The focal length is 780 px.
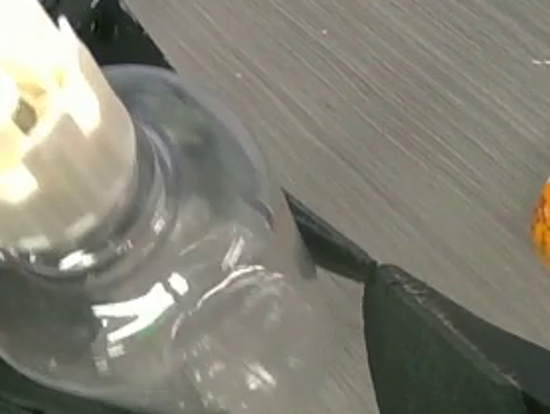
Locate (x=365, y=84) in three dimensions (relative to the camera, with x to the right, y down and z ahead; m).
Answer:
(0.064, -0.090, 0.575)

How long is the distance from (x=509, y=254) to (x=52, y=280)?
0.433m

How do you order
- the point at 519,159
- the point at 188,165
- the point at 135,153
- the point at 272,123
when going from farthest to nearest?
the point at 272,123 → the point at 519,159 → the point at 188,165 → the point at 135,153

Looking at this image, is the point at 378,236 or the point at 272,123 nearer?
the point at 378,236

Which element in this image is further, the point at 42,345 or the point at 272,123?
the point at 272,123

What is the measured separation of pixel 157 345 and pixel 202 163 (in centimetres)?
3.5

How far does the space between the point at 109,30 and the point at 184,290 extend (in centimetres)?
9.9

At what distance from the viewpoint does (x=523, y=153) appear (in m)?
0.536

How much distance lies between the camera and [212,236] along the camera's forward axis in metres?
0.140

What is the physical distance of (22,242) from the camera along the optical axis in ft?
0.375

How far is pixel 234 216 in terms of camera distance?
14.6cm

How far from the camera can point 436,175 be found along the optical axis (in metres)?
0.544

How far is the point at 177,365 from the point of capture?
144 mm

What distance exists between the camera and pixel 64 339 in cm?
13.6

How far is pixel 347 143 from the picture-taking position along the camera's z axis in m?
0.565

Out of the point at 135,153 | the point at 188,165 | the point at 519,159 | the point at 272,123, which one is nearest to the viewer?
the point at 135,153

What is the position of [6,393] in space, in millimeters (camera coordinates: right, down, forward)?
(-73, 51, 206)

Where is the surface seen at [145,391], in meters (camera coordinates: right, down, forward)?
(-0.025, 0.036, 0.150)

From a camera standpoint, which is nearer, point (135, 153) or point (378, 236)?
point (135, 153)

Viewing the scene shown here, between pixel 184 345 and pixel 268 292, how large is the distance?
2.5 centimetres

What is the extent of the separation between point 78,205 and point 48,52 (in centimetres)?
2.3

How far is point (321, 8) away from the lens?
1.969 feet
